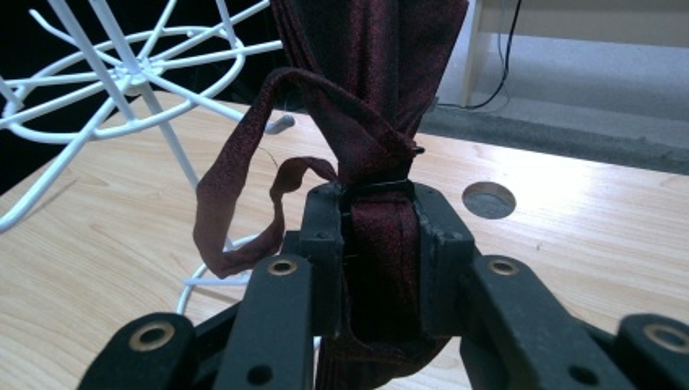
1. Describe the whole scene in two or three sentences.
A black gripper holds a bunched piece of dark red, shiny fabric above a light wooden table with a round hole in it. A white wire rack with curved arms stands on the left. Behind the table there is a grey floor and a dark cable.
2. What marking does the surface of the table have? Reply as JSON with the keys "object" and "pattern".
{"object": "table", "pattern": "wood grain"}
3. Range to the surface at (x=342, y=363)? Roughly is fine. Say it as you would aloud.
Nine centimetres.
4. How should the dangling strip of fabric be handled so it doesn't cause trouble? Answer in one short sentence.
Move slowly and keep the loose loop from snagging on nearby things.
